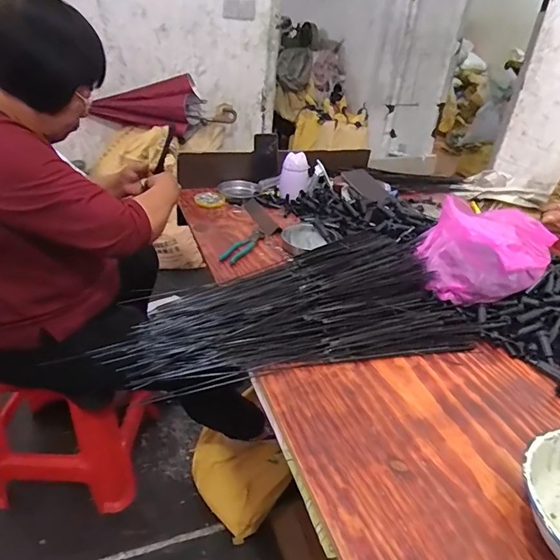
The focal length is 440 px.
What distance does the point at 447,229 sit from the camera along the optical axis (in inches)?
34.55

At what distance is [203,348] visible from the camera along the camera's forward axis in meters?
0.69

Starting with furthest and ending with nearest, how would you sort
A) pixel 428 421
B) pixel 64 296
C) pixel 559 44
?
pixel 559 44 → pixel 64 296 → pixel 428 421

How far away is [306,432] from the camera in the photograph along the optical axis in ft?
1.92

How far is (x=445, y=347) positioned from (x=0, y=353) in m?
0.81

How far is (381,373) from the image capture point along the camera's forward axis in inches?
27.22

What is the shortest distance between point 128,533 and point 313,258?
88.4 centimetres

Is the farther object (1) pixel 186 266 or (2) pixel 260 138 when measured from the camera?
(1) pixel 186 266

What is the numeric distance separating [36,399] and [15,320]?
29.09 inches

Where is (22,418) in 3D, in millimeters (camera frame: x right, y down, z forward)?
(-841, 452, 1433)

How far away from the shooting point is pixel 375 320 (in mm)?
768

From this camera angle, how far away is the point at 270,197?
1.23m

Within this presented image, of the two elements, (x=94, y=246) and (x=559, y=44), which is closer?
(x=94, y=246)

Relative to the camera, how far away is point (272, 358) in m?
0.69

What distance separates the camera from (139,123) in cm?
215.8

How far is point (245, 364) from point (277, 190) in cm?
68.6

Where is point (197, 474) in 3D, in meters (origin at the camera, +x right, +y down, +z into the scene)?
(-0.238, 0.564, 1.273)

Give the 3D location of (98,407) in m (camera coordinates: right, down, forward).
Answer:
(-0.470, 0.328, 1.135)

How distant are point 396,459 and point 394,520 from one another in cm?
8.1

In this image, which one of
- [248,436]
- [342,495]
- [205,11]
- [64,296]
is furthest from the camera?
[205,11]

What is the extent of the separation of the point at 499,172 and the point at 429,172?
2.523 feet

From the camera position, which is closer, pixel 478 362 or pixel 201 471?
pixel 478 362

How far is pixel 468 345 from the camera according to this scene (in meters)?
0.77
